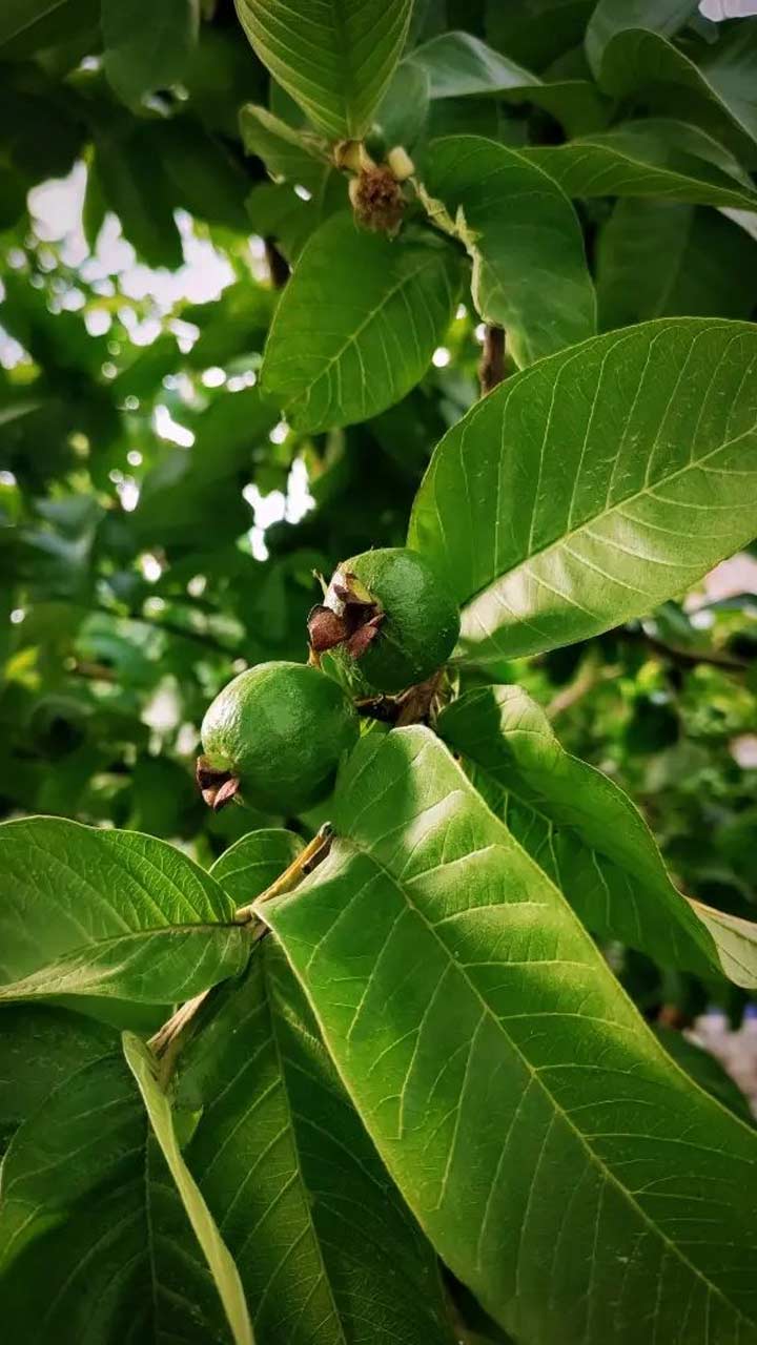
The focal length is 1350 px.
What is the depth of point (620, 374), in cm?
24.5
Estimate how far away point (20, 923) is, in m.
0.232
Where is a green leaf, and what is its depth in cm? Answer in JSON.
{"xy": [515, 244], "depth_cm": 30.9}
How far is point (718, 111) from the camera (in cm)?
34.1
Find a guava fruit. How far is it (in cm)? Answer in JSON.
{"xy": [274, 739], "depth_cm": 24.2}
